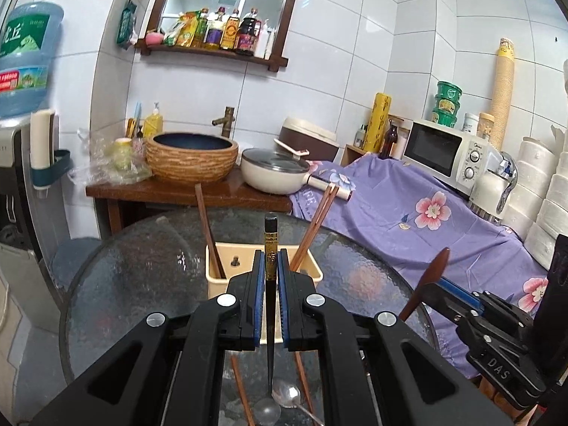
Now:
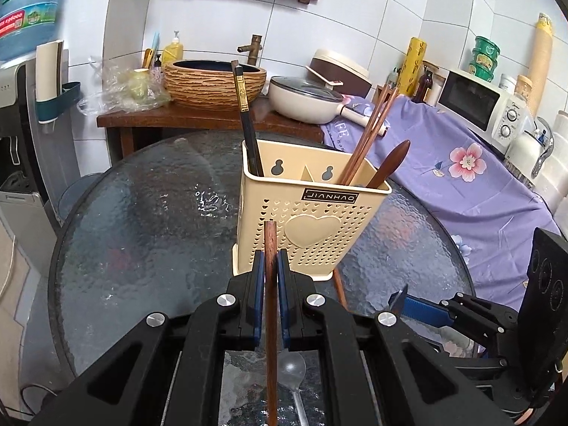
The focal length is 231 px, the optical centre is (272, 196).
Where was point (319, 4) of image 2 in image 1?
[288, 70]
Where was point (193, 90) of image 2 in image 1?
[171, 167]
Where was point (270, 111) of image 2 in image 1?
[243, 184]
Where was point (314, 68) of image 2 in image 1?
[283, 139]
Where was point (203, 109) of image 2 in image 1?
[181, 184]
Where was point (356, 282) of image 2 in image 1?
hidden
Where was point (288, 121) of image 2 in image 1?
[259, 193]
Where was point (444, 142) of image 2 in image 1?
[410, 195]
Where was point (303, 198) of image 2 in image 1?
hidden
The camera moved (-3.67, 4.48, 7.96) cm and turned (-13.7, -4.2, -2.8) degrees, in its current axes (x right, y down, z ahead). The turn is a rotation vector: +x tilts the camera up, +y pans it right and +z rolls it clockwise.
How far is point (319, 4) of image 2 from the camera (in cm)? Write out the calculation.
Same point in image 1: (288, 70)
Lens distortion: too large to triangulate
Depth by eye ≈ 82.5 cm
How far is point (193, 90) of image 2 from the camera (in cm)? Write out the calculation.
Same point in image 1: (171, 167)
Lens distortion: too large to triangulate
Depth by eye ≈ 64.9 cm
